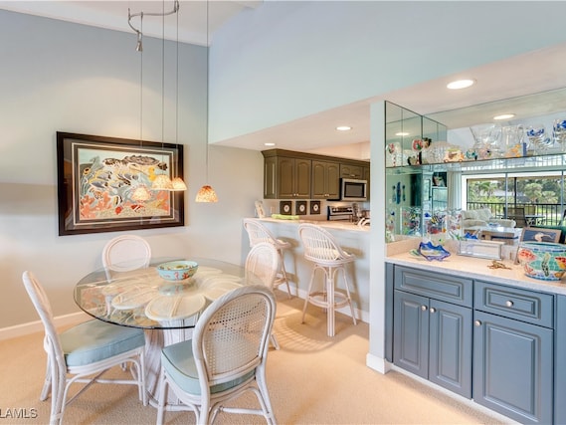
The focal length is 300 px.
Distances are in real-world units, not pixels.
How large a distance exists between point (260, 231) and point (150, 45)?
2571 mm

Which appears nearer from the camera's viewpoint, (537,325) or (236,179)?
(537,325)

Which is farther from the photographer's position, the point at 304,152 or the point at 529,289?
the point at 304,152

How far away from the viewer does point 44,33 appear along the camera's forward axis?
3066mm

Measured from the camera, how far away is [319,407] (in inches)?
79.5

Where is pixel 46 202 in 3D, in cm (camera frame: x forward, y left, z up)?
(312, 240, 10)

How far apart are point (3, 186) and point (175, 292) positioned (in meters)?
2.21

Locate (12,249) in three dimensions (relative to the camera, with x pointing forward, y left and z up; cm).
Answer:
(300, 264, -36)

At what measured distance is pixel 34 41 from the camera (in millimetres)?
3022

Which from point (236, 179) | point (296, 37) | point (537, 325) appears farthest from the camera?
point (236, 179)

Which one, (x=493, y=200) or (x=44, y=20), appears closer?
(x=493, y=200)

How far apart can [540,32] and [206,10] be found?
3206 millimetres

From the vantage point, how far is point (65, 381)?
5.76ft

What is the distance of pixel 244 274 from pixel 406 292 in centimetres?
132

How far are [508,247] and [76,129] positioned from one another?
4.17 metres

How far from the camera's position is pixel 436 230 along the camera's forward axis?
276 cm

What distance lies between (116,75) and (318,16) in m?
2.34

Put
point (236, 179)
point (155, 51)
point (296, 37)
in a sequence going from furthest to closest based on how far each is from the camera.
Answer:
point (236, 179) > point (155, 51) > point (296, 37)

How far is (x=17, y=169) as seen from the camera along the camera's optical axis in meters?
2.97

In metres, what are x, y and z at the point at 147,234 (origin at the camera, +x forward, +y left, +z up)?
(3.74, 1.65, -0.27)

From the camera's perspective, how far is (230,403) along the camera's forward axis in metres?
2.07

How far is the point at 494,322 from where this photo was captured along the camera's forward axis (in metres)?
1.85

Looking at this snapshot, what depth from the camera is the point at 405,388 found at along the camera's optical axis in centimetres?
220
